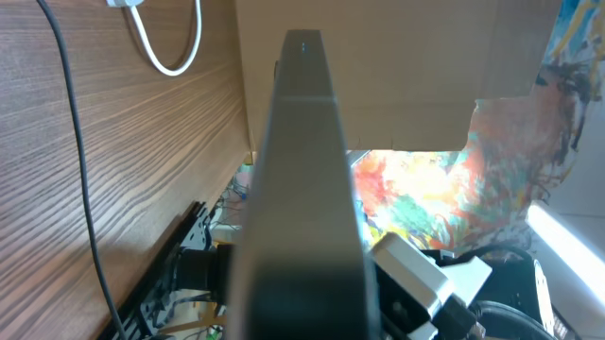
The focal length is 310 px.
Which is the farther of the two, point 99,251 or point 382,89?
point 382,89

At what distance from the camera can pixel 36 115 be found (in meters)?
0.28

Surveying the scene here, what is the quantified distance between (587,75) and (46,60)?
2784 millimetres

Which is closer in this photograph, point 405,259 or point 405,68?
point 405,259

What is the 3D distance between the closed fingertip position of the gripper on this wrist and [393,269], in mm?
76

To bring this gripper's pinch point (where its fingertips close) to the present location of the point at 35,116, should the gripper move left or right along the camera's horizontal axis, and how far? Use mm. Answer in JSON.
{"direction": "left", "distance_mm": 241}

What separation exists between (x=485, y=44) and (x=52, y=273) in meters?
0.94

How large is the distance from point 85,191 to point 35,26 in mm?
163

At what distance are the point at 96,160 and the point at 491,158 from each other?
2494 mm

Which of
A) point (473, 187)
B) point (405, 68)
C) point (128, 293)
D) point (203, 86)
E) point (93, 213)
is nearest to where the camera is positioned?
point (93, 213)

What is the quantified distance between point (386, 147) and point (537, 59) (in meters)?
0.43

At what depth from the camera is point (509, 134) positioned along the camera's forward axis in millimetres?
2179

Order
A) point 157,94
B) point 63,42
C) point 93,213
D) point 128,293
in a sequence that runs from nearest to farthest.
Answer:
1. point 63,42
2. point 93,213
3. point 128,293
4. point 157,94

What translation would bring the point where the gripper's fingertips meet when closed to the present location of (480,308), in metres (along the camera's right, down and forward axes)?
(0.113, 0.053, 0.096)

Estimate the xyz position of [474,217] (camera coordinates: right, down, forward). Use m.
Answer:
(1.348, 0.367, 2.401)

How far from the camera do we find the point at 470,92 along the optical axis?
818mm

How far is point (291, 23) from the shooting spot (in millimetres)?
787

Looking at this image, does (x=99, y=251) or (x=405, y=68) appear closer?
(x=99, y=251)

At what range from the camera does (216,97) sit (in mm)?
679

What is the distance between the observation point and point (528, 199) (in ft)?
7.56

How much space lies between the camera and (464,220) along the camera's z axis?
7.944ft

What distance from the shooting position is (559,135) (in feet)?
7.05

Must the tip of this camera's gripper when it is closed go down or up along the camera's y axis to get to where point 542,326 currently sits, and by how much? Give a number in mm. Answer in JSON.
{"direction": "down", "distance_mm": 64}

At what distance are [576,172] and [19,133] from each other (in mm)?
2956

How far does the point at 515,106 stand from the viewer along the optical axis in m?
2.12

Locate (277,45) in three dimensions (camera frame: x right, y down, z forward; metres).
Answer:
(-0.068, -0.334, 0.815)

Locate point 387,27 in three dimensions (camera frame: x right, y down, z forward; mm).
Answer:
(212, -361, 769)
